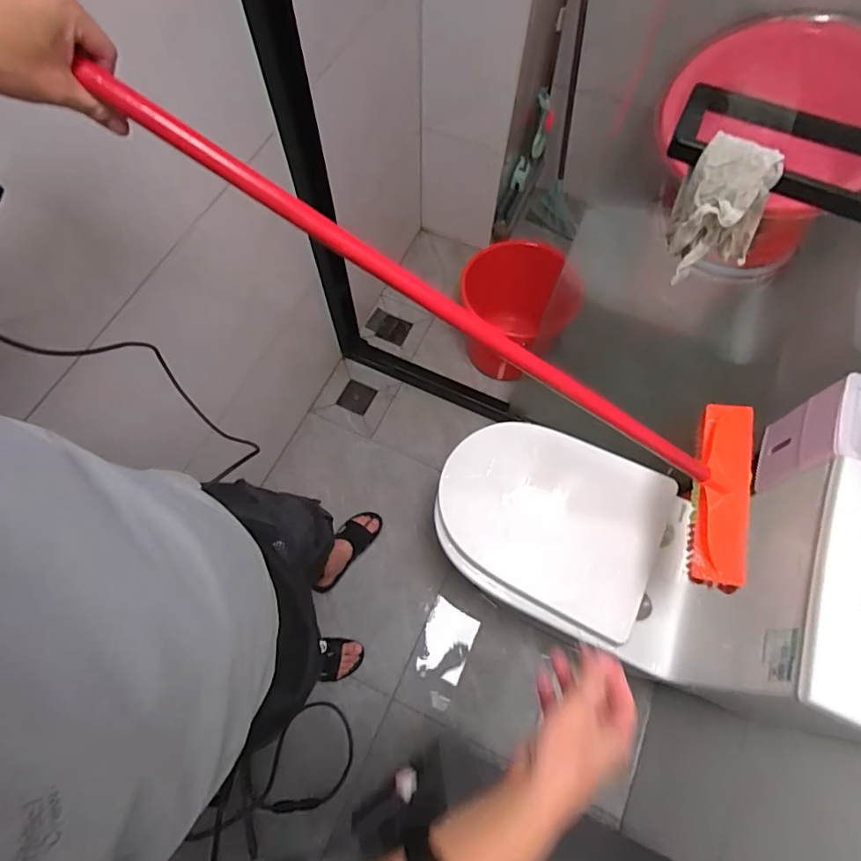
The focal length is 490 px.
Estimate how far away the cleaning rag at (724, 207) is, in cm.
63.3
